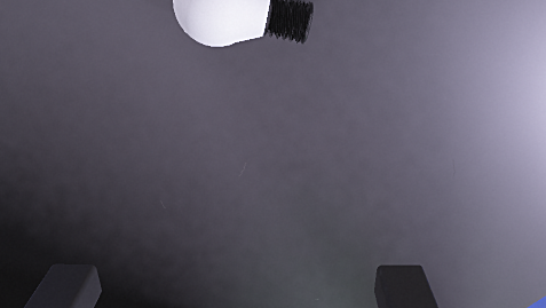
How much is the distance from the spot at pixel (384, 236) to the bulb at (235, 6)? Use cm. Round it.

25

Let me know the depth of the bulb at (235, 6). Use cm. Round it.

26

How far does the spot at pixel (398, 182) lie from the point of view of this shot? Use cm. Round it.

38

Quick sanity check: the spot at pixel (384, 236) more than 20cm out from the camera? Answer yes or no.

Yes

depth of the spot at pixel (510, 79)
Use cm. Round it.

33

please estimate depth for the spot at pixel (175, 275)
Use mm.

434

